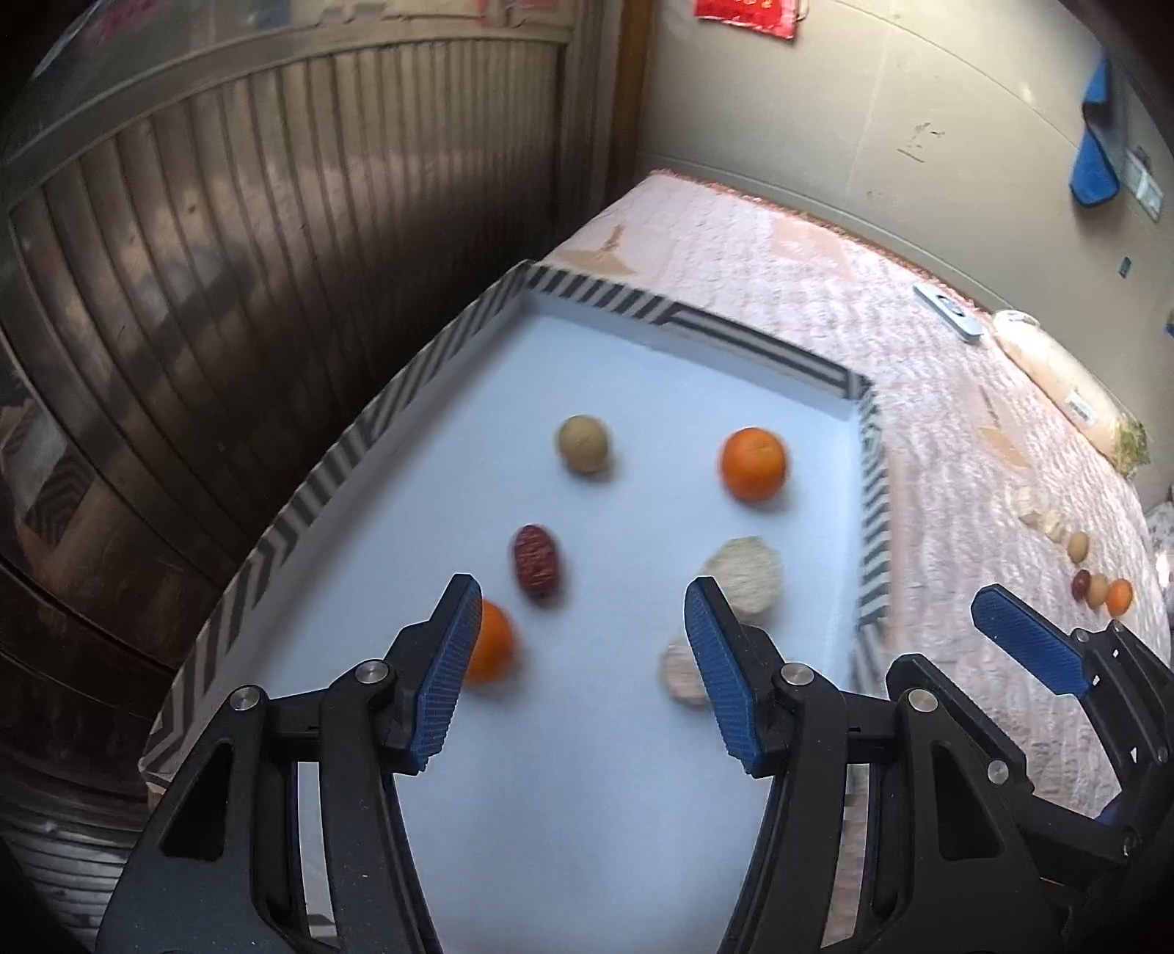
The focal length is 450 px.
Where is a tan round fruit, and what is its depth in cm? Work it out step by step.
Location: (584, 442)
Edges: (583, 415), (583, 473)
Span in the image = 473 − 415 = 58 px
Actual span ≈ 2.5 cm
Depth = focal length × actual span ÷ span in the image = 450 × 2.5 ÷ 58 = 19.4 cm
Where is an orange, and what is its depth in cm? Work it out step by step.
Location: (754, 464)
Edges: (753, 427), (753, 503)
Span in the image = 503 − 427 = 76 px
Actual span ≈ 3.4 cm
Depth = focal length × actual span ÷ span in the image = 450 × 3.4 ÷ 76 = 20.1 cm
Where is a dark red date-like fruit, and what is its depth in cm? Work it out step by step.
Location: (538, 560)
Edges: (511, 569), (560, 561)
Span in the image = √((560 − 511)² + (569 − 561)²) = 50 px
Actual span ≈ 1.9 cm
Depth = focal length × actual span ÷ span in the image = 450 × 1.9 ÷ 50 = 17.1 cm
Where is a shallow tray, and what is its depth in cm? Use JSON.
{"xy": [412, 382], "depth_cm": 19.7}
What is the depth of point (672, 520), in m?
0.20
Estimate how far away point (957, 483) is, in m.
0.23
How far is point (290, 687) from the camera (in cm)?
13.9
